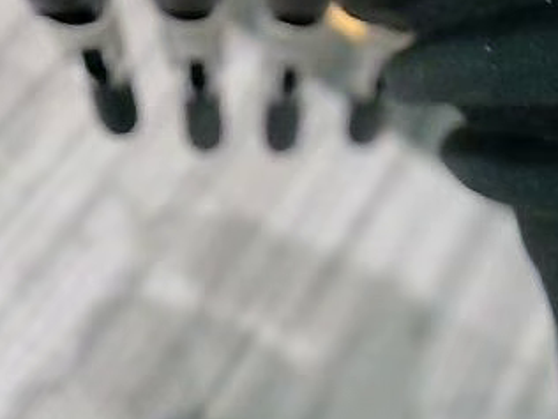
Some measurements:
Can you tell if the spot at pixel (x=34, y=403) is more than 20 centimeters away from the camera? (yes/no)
yes

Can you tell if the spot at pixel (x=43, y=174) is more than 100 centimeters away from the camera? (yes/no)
no

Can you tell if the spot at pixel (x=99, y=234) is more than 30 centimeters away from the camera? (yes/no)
yes

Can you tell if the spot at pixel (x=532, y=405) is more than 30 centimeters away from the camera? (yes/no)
yes

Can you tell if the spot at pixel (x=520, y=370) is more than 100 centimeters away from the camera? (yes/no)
no

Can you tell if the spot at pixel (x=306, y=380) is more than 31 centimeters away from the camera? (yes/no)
yes

